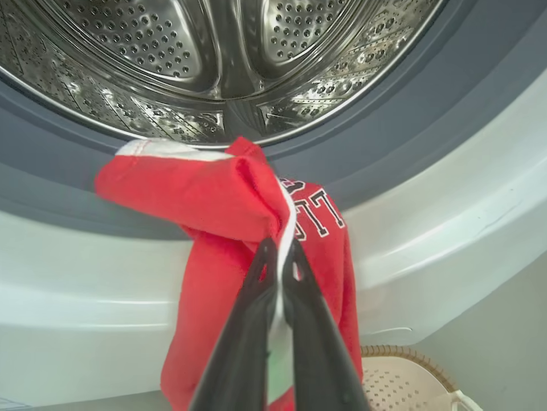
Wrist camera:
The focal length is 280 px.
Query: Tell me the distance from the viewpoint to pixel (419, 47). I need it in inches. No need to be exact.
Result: 7 in.
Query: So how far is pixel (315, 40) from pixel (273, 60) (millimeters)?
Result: 77 mm.
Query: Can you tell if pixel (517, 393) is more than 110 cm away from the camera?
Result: No.
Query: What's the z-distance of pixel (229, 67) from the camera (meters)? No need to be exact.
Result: 0.47 m.
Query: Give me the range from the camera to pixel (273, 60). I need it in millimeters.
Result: 478 mm.
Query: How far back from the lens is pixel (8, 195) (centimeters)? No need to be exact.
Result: 15 cm.
